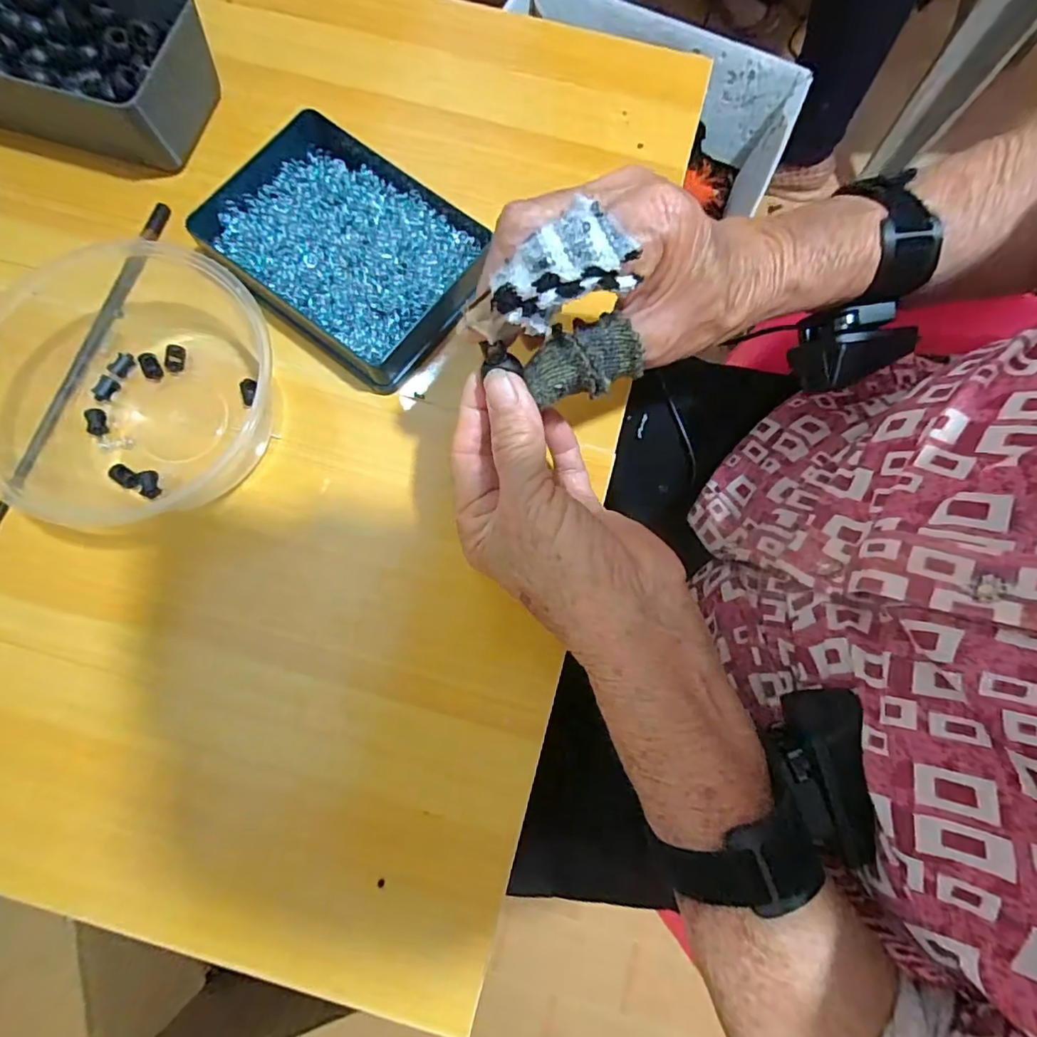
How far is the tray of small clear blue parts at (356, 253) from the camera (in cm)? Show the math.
Edge pixels: (242, 165), (451, 331)
Physical span ~ 15.8 cm
Span in pixels = sqrt((451 - 242)**2 + (331 - 165)**2) = 267 px
Focal length ~ 540 px
Depth = focal length * physical span / span in pixels = 540 * 15.8 / 267 = 32.0 cm
